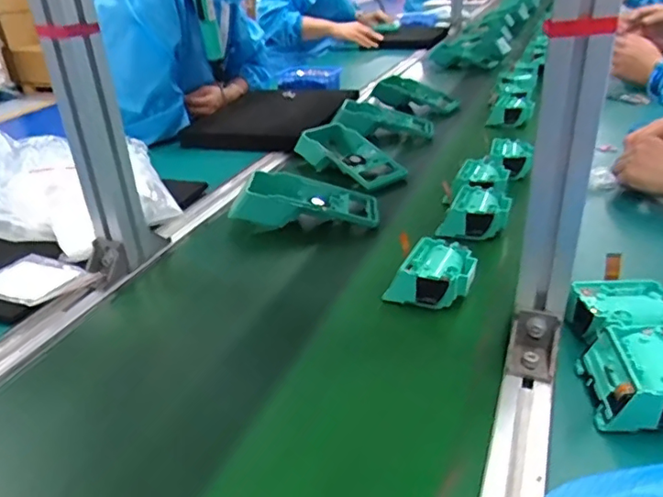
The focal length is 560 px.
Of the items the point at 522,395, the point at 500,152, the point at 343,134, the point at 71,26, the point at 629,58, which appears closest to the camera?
the point at 522,395

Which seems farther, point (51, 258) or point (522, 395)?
point (51, 258)

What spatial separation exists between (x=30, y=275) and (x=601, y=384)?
572 millimetres

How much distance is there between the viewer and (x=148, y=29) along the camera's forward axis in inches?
39.58

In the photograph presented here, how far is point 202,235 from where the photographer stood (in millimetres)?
702

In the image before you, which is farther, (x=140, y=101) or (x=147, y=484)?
(x=140, y=101)

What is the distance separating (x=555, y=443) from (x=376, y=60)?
6.143 feet

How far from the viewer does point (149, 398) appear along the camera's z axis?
2.577ft

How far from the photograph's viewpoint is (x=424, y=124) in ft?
3.50

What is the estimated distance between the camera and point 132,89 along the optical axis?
3.346ft

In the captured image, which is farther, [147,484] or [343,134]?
[343,134]

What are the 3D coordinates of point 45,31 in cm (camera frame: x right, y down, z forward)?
(-26.7, -20.2, 52.4)

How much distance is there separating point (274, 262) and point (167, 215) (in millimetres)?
148

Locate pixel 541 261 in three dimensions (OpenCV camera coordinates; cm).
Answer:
(16.9, 1.1, 45.0)

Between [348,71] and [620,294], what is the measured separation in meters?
1.87

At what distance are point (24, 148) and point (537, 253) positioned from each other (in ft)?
2.30

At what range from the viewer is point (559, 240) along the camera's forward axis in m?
0.44

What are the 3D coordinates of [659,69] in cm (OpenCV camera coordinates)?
(66.7, -36.4, 113.4)

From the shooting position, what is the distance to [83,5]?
0.53 metres

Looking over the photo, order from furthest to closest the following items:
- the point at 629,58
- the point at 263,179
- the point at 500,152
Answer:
the point at 629,58
the point at 500,152
the point at 263,179

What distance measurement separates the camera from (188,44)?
1.10 m

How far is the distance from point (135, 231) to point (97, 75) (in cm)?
16.9

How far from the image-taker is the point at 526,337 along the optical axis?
0.47m
